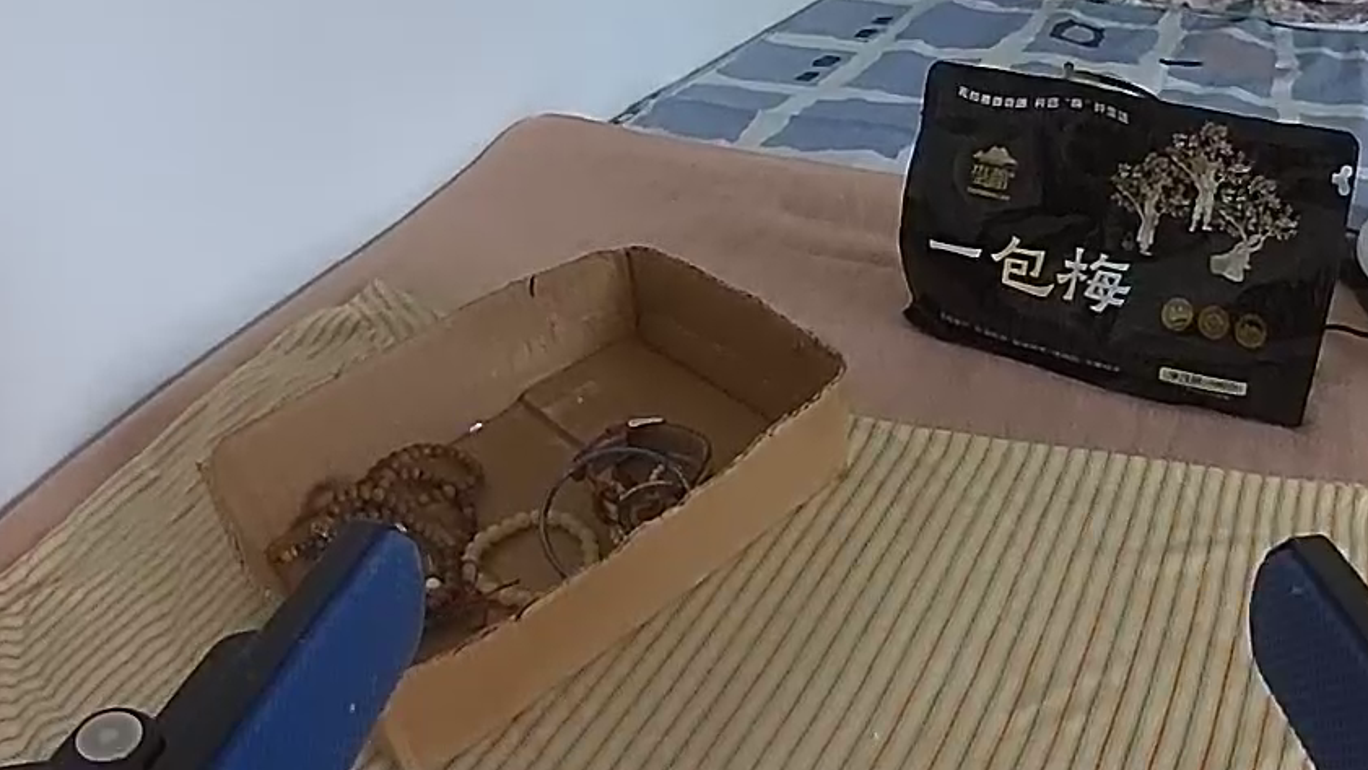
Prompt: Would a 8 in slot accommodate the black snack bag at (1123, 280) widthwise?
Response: yes

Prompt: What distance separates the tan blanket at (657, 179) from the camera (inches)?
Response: 29.4 in.

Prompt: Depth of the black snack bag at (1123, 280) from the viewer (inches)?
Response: The camera is 19.8 in from the black snack bag at (1123, 280).

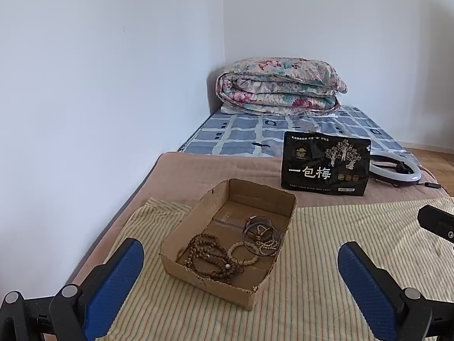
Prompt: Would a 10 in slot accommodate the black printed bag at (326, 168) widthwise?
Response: yes

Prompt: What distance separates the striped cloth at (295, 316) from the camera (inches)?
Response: 12.1 in.

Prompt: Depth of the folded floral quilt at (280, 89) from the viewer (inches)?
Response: The camera is 49.5 in from the folded floral quilt at (280, 89).

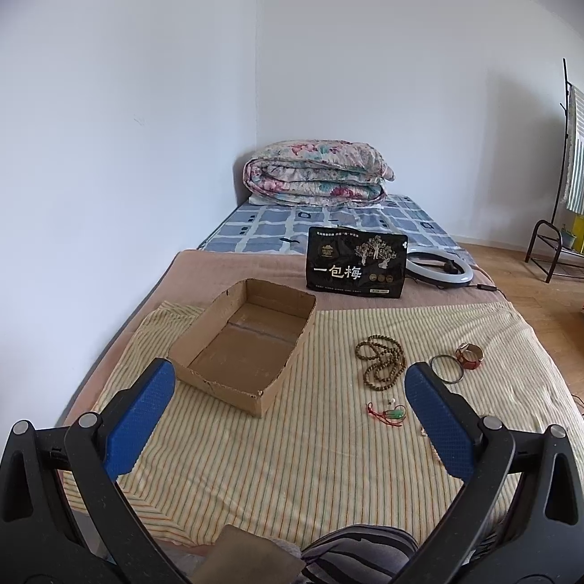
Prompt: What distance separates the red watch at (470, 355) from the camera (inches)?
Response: 17.9 in.

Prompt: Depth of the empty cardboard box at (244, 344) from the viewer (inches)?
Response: The camera is 19.6 in from the empty cardboard box at (244, 344).

